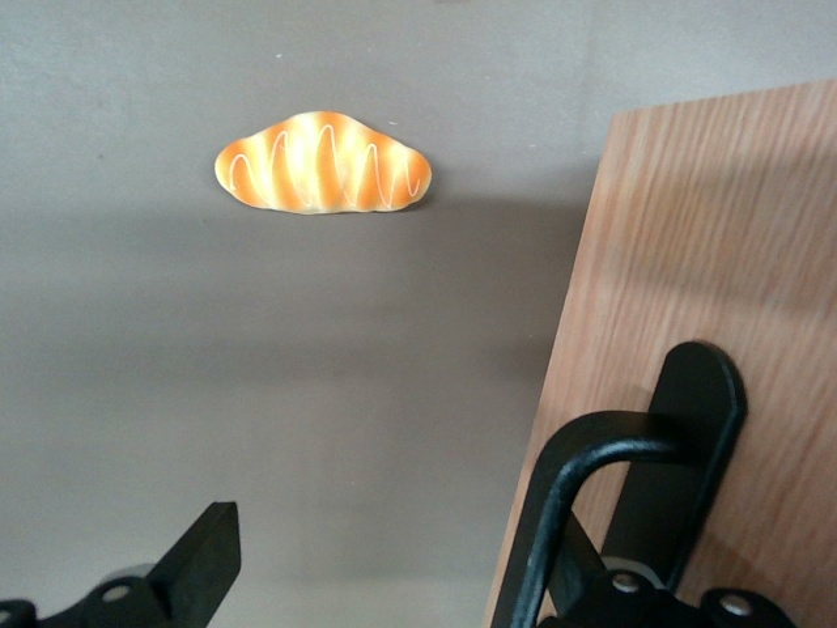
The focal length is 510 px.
fingertip distance (the black handle): 6.0 centimetres
the croissant lateral position vs fingertips: left 4.7 centimetres
the croissant forward separation from the jaw tips along the tool axis: 16.7 centimetres
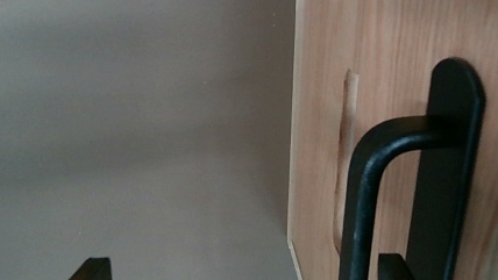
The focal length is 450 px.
fingertip distance (the top drawer @ (459, 44)): 10.2 centimetres
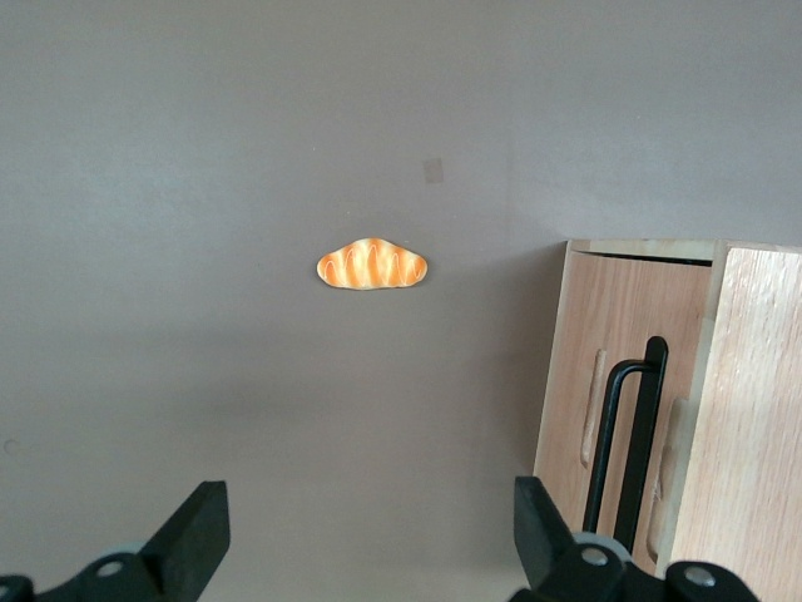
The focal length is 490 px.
fingertip distance (the long black handle @ (635, 440)): 30.5 centimetres
